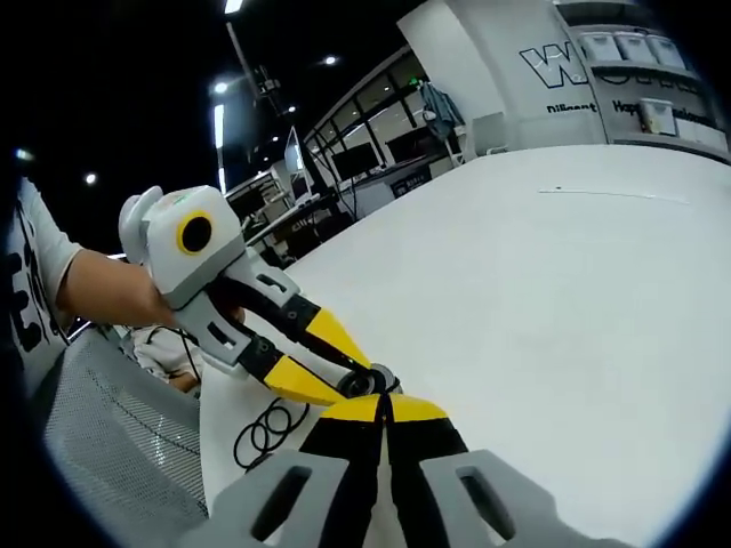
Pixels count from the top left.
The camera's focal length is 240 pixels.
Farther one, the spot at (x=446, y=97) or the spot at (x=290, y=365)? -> the spot at (x=446, y=97)
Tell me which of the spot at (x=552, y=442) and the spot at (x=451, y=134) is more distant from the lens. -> the spot at (x=451, y=134)
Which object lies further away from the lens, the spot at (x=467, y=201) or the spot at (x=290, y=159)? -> the spot at (x=290, y=159)
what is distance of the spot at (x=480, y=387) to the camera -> 121 millimeters
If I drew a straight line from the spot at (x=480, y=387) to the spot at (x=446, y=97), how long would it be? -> 2558 millimeters
